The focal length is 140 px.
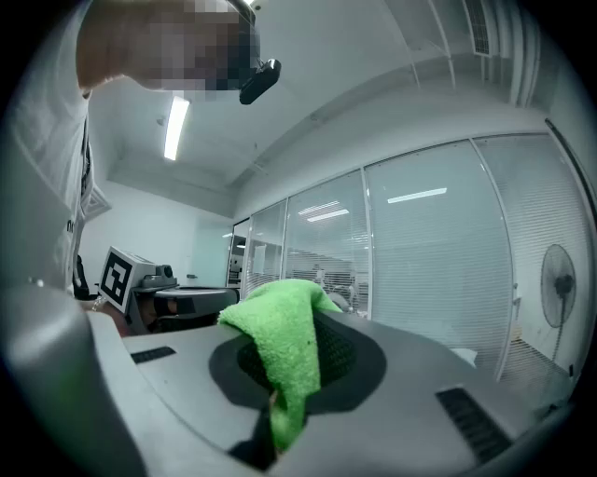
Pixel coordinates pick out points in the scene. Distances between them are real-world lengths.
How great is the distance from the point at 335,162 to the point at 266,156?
1.653m

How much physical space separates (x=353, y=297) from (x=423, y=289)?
0.563 metres

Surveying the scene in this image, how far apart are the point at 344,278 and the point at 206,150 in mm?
3214

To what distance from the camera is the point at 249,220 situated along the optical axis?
2.691m

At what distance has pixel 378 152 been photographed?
117.5 cm

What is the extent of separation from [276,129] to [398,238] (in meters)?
2.281

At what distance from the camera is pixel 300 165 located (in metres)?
1.943

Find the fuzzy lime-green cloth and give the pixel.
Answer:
[279,345]

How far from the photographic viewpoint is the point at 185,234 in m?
2.469

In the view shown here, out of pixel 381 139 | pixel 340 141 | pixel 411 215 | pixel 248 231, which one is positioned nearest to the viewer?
pixel 411 215

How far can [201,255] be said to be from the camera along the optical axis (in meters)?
2.678

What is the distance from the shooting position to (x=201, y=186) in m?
2.766

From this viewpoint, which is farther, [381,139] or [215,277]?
[215,277]

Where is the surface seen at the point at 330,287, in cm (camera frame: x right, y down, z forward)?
(28.2, 46.7, 128.8)

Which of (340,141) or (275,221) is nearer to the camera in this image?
(340,141)

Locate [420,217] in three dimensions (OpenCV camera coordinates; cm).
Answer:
(89.9, -15.9, 87.4)

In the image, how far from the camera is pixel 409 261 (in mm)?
881

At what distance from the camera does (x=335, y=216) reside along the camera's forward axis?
140.6 centimetres
